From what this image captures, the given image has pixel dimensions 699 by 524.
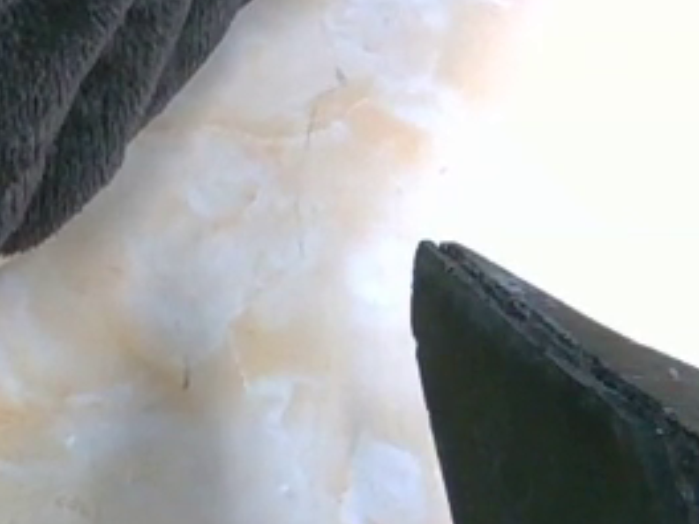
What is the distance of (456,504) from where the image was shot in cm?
14.2

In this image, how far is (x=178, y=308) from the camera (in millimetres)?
228

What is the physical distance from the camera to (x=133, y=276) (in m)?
0.230

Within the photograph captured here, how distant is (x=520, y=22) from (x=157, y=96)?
0.091 metres

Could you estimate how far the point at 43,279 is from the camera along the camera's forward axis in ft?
0.746

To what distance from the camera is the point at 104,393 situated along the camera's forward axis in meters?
0.218

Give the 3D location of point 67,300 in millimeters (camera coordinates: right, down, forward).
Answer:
(-56, 8, 226)

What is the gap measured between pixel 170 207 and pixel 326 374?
1.86 inches

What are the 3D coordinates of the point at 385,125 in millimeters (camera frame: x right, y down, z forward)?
(7, -29, 253)

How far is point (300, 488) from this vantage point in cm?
21.5

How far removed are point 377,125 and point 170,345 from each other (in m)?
0.067

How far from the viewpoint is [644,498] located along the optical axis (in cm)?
9.9

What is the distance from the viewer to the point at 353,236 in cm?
23.9

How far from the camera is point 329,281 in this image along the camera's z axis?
23.5cm

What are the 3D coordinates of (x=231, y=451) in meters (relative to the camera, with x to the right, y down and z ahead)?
(-0.022, 0.035, 0.216)
